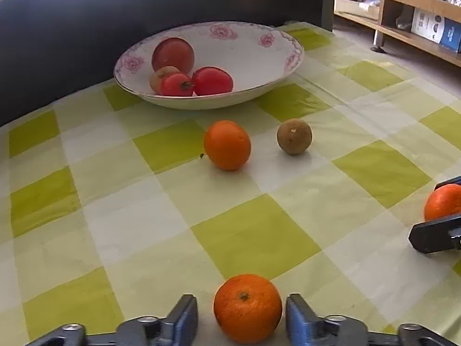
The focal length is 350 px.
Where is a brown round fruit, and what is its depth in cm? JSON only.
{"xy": [294, 137], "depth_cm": 23.6}
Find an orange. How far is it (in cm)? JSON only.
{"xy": [246, 310], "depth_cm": 13.7}
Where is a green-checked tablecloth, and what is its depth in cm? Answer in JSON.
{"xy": [254, 235], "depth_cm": 20.2}
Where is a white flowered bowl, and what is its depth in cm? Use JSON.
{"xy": [282, 44], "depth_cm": 32.8}
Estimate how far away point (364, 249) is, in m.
0.191
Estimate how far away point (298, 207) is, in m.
0.215
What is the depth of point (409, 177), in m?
0.229
